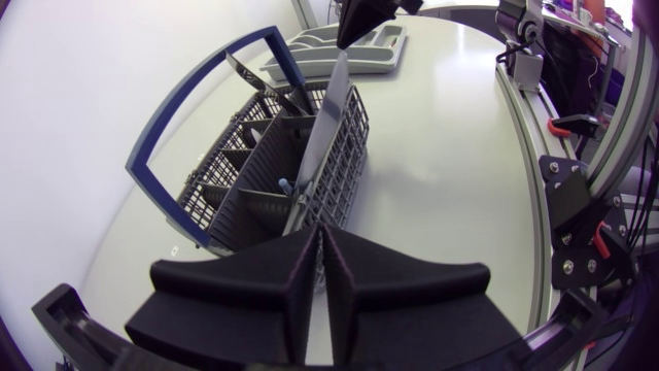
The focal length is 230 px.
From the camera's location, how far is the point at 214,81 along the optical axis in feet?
2.60

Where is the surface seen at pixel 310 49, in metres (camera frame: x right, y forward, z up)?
(-0.025, 0.568, 0.316)

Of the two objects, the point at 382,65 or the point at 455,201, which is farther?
the point at 382,65

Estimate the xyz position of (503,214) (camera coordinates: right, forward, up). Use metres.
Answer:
(0.215, 0.208, -0.055)

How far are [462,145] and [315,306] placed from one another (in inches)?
11.25

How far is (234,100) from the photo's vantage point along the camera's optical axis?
0.63 meters

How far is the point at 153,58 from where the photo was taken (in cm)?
55.0

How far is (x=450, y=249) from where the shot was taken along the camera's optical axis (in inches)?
8.32

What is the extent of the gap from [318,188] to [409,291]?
0.16 metres

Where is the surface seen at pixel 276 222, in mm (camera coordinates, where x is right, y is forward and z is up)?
(-41, 214, -51)

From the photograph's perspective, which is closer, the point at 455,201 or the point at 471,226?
the point at 471,226

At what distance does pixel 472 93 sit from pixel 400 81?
0.493ft

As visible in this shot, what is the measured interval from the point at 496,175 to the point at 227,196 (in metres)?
0.32

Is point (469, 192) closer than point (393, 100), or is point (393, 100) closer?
point (469, 192)

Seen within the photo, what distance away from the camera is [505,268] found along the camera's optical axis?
0.17m

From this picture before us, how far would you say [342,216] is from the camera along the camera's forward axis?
0.795ft

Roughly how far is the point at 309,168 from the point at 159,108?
121mm

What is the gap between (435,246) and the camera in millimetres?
221

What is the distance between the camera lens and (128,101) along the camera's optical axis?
1.652 feet

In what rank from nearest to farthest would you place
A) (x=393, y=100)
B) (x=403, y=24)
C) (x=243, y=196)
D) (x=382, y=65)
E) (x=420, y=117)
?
1. (x=243, y=196)
2. (x=420, y=117)
3. (x=393, y=100)
4. (x=382, y=65)
5. (x=403, y=24)

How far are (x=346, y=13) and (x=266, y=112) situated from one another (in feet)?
0.58

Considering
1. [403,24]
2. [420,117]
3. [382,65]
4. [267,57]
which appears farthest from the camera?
[267,57]

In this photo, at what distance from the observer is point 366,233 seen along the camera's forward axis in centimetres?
25.9
